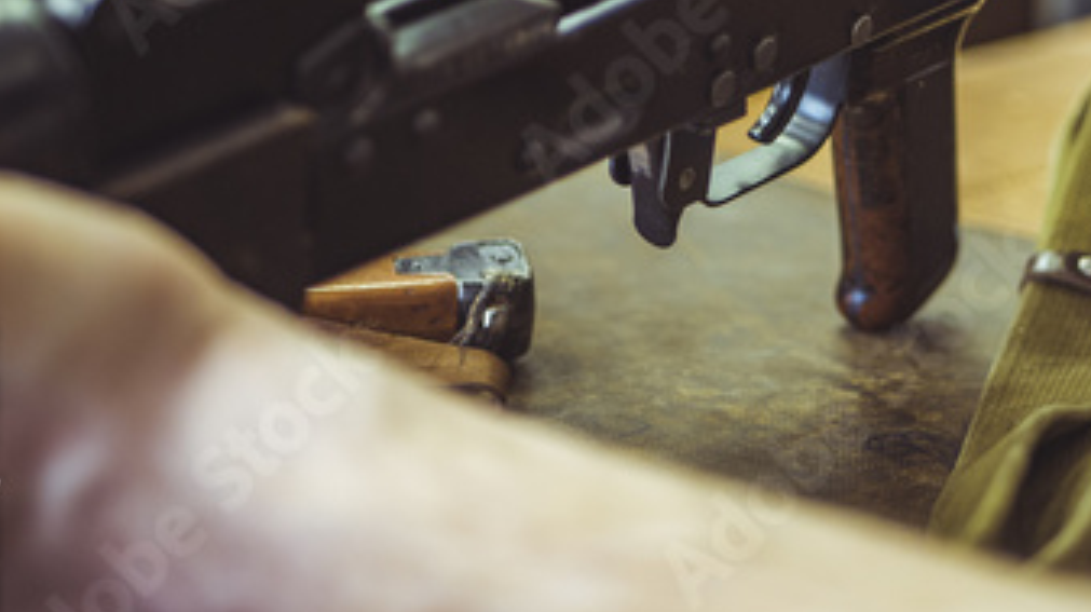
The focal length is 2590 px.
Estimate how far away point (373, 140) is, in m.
0.632
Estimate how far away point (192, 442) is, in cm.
52.3
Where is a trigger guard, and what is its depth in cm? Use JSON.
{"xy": [791, 137], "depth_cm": 77.2}
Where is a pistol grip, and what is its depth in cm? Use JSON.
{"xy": [898, 173], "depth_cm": 81.1}
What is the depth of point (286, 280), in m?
0.625
